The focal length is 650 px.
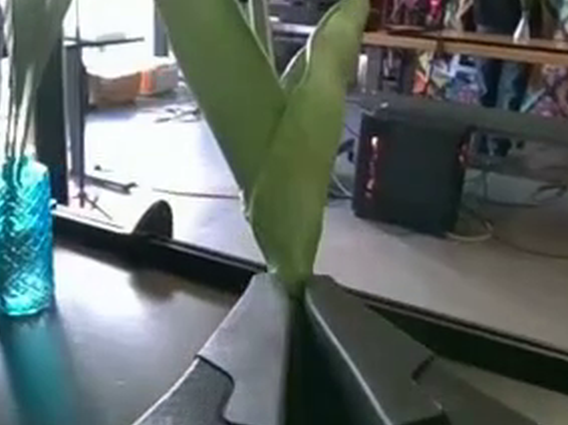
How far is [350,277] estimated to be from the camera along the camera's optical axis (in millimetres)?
2581

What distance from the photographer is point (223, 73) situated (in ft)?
0.404

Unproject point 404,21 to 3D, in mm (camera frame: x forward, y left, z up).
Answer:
(3440, -628, 1009)

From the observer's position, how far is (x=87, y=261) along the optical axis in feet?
2.069

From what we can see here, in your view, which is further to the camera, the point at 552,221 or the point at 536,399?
the point at 552,221

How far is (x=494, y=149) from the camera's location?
3376mm

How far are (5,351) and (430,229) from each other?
9.038ft

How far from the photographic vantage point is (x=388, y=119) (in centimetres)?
302.9

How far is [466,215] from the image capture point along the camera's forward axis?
3306 mm

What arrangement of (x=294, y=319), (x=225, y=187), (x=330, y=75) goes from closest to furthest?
(x=294, y=319), (x=330, y=75), (x=225, y=187)

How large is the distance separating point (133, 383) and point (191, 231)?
242.8 cm

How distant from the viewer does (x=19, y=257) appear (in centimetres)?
51.2

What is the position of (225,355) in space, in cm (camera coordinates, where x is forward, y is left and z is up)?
(7.5, 0.7, -1.6)

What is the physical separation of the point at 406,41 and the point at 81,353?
2790 millimetres

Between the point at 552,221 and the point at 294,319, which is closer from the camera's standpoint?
the point at 294,319

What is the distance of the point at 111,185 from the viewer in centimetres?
330.3

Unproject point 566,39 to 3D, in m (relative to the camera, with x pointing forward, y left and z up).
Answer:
(3.088, -1.314, 0.812)

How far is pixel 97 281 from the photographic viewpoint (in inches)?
23.29

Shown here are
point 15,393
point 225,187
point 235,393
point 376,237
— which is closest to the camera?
point 235,393

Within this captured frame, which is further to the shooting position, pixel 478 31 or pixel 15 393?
pixel 478 31

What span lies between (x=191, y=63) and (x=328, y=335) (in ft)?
0.214

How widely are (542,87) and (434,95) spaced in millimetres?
507

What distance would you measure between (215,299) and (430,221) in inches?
102.50
